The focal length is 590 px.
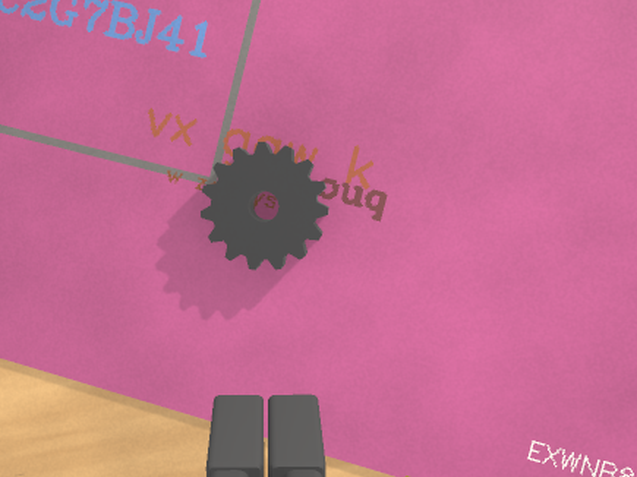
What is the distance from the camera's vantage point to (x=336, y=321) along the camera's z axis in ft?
0.46

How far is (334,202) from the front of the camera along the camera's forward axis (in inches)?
5.41

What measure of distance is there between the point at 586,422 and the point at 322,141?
0.09 metres

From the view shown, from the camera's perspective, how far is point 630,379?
0.14 meters

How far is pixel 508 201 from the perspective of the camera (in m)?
0.14

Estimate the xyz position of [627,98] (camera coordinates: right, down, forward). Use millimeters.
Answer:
(67, -31, 133)

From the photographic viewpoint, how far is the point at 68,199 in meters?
0.14

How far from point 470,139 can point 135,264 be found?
0.276 feet

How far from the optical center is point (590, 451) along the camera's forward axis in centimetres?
14.0

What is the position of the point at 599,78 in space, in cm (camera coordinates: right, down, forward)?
(6.2, -3.6, 13.3)

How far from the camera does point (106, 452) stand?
14.6 cm

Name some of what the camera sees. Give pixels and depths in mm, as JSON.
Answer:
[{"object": "gear", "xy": [242, 212], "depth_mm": 130}]

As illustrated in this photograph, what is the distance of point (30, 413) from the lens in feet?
0.48
